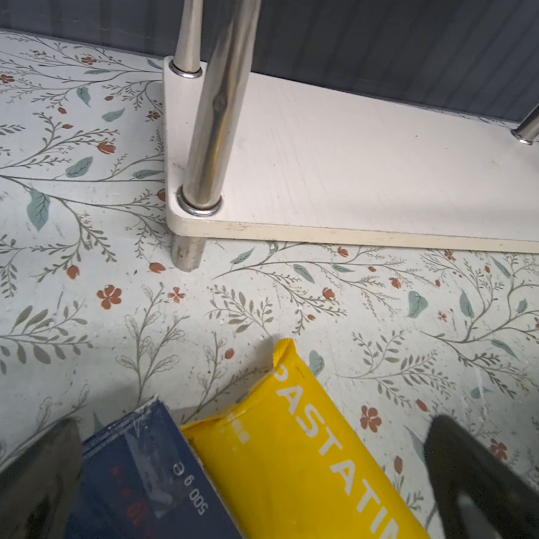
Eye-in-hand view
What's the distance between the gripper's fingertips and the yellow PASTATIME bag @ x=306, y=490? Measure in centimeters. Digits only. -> 11.9
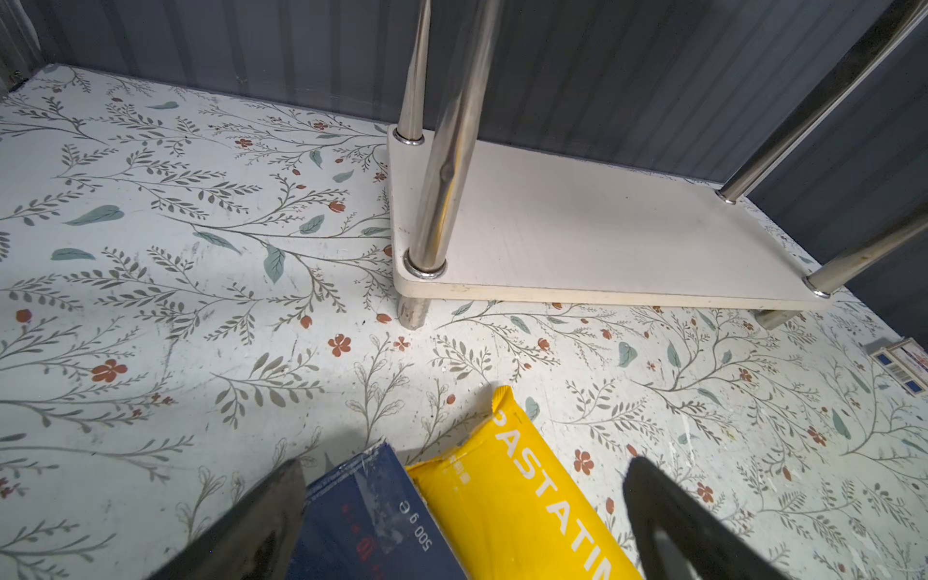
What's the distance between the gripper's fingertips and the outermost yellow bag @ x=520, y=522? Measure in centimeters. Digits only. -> 11.9
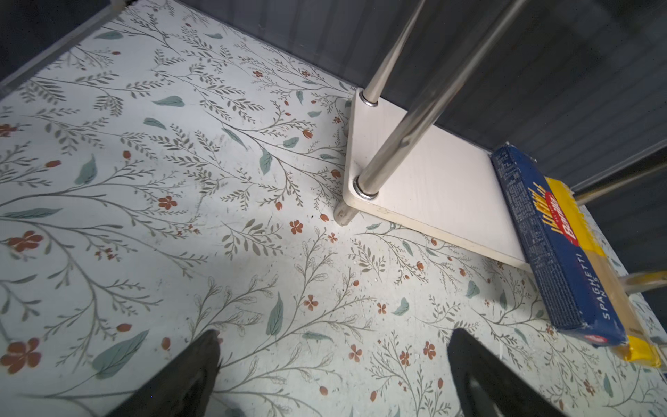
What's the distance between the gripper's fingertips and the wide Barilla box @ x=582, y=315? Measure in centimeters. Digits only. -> 29.4
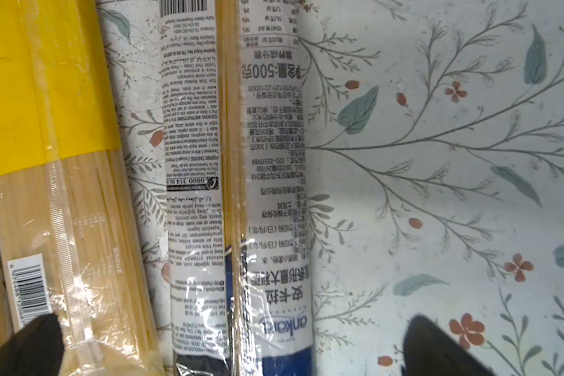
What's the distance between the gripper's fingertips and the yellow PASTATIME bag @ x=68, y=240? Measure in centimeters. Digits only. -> 13.8
